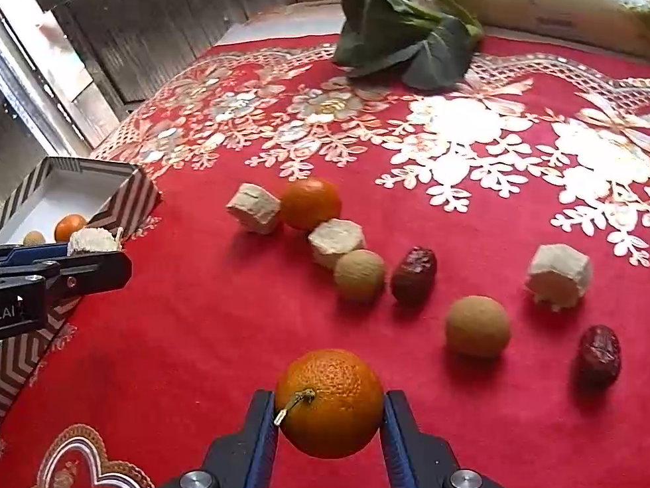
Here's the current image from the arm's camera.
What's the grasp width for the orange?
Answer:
1.2 inches.
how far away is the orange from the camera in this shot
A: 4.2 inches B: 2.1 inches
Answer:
A
